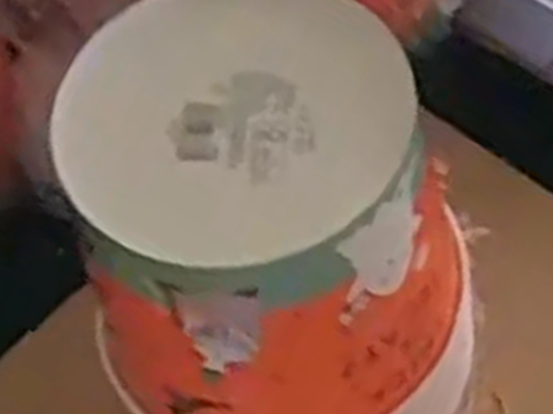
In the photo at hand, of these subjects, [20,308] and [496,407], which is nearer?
[496,407]

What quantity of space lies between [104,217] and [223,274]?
1.76 inches

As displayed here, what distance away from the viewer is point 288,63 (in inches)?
19.04

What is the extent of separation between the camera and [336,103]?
471 millimetres

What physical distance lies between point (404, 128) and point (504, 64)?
0.341m

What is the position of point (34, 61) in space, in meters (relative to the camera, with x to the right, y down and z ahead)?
(-0.137, -0.083, 0.766)

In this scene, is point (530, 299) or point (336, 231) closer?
point (336, 231)

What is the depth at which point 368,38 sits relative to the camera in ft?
1.578

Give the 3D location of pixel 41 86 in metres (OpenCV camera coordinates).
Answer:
(-0.134, -0.069, 0.772)

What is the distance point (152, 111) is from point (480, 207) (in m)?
0.319

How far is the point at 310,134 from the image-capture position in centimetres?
46.7

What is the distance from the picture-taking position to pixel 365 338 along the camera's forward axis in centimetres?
49.4

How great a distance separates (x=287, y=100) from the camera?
1.561 feet

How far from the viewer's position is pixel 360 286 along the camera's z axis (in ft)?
1.517

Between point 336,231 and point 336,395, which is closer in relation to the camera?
point 336,231

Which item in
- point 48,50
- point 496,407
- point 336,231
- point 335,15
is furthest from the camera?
point 48,50

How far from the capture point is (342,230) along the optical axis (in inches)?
17.25

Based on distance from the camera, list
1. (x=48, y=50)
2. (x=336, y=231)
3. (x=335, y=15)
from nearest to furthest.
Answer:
1. (x=336, y=231)
2. (x=335, y=15)
3. (x=48, y=50)

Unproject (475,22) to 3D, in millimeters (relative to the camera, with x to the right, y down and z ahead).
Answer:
(122, -114, 792)

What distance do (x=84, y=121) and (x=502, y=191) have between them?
0.349 m

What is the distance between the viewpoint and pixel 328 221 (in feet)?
1.447

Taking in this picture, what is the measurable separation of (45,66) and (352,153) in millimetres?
356

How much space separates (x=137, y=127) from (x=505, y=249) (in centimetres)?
32.5
